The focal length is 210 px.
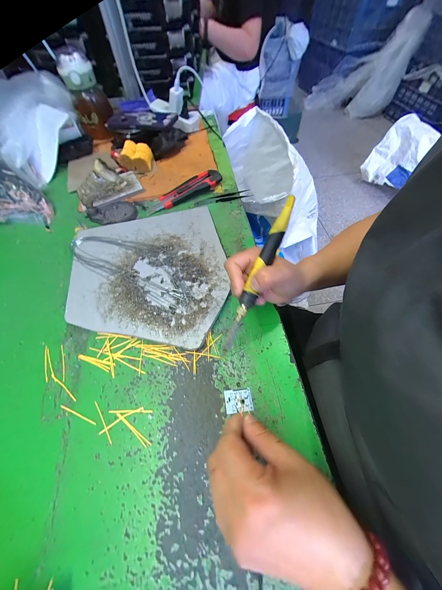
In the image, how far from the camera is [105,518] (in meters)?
0.21

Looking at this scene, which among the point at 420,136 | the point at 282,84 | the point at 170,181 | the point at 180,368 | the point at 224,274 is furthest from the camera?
the point at 282,84

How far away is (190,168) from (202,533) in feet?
1.99

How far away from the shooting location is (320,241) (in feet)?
4.46

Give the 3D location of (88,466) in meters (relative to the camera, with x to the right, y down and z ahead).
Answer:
(-0.142, 0.184, 0.229)

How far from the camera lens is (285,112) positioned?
1.93 metres

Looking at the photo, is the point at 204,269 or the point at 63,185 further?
the point at 63,185

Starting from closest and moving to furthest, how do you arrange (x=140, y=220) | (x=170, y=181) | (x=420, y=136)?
1. (x=140, y=220)
2. (x=170, y=181)
3. (x=420, y=136)

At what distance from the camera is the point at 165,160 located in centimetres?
53.0

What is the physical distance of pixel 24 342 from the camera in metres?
0.31

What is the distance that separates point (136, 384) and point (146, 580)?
164 millimetres

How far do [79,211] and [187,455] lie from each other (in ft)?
1.61

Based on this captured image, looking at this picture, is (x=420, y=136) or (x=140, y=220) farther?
(x=420, y=136)

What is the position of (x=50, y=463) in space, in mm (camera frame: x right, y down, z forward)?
(-186, 184, 233)

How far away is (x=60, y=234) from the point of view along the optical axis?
1.366ft

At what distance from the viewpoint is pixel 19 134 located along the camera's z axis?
482 millimetres

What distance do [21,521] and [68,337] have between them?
0.19 meters

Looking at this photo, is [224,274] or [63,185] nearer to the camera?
[224,274]

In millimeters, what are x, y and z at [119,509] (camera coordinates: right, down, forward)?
(-100, 210, 210)

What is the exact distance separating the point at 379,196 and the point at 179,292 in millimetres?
1932

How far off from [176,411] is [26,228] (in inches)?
18.88

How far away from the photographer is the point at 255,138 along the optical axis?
83.6cm

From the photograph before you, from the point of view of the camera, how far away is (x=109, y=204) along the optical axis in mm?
447
